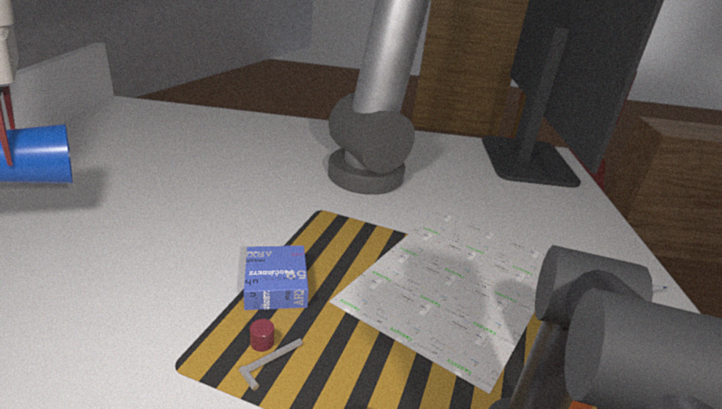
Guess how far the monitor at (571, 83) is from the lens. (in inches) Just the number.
32.3
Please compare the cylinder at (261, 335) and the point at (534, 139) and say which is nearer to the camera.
cylinder at (261, 335)
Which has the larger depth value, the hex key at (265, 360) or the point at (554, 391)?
hex key at (265, 360)
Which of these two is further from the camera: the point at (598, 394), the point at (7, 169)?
point at (7, 169)
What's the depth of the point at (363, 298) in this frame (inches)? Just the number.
23.0
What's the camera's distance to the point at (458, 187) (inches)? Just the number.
34.6
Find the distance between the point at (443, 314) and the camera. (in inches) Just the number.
22.6
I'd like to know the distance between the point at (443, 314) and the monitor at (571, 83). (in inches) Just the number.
19.9
